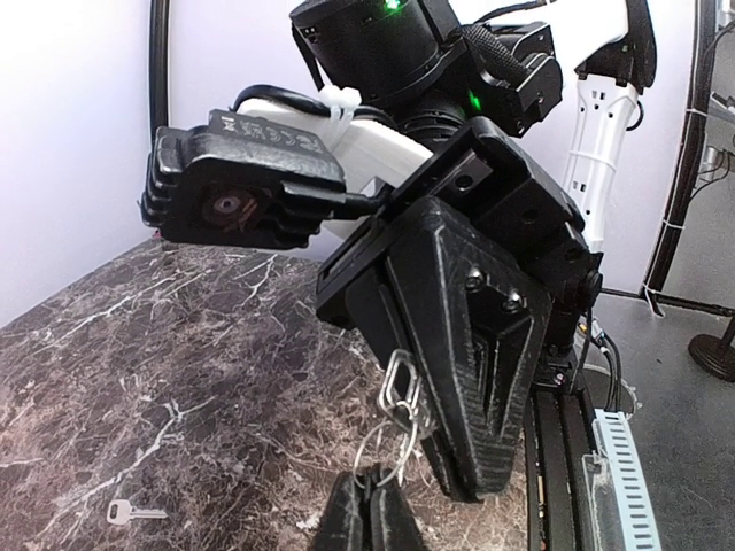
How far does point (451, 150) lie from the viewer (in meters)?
0.12

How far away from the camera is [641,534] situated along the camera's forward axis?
0.726 feet

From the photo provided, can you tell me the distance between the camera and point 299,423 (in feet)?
1.16

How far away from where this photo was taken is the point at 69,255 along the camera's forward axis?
578mm

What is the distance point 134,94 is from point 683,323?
112.8 cm

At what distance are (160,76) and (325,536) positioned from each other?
0.87 metres

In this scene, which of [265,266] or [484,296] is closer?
[484,296]

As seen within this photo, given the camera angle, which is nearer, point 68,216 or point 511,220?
point 511,220

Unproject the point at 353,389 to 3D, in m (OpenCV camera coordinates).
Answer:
(-0.005, 0.117, 0.400)

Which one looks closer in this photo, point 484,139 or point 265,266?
point 484,139

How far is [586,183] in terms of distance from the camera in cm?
36.1

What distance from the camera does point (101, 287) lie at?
550mm

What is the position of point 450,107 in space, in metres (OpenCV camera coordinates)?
(0.048, -0.088, 0.188)

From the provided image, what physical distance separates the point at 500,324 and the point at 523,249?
28 millimetres

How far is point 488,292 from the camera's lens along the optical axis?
4.78 inches

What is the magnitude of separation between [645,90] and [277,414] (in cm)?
71.0

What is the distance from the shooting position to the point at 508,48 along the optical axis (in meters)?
0.18
